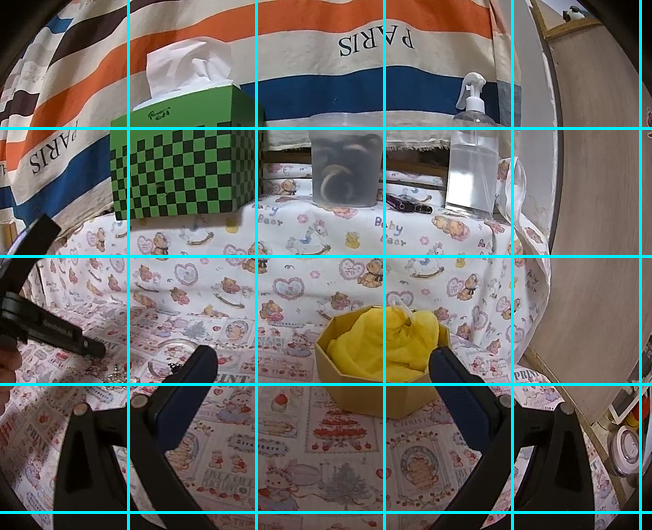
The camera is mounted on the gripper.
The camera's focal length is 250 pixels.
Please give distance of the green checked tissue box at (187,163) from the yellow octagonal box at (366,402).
Roughly 274 mm in a straight line.
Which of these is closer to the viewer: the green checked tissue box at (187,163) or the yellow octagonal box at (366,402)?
The closer one is the yellow octagonal box.
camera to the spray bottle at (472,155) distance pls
I'd say 258 mm.
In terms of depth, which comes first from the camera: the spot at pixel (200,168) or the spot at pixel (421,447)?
The nearer one is the spot at pixel (421,447).
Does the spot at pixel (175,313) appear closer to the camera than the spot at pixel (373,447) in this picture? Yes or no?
no
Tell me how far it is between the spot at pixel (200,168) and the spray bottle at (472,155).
My estimate is 325 mm.
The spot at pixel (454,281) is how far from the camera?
That's 273 mm.
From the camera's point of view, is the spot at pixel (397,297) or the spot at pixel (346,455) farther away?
The farther one is the spot at pixel (397,297).
